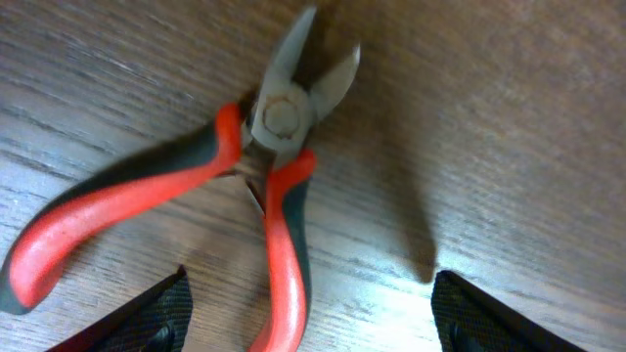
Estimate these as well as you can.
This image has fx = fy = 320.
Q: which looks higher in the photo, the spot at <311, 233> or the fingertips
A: the spot at <311, 233>
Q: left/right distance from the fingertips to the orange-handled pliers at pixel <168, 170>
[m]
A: 0.034 m to the left
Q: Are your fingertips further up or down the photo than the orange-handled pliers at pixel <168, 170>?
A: down
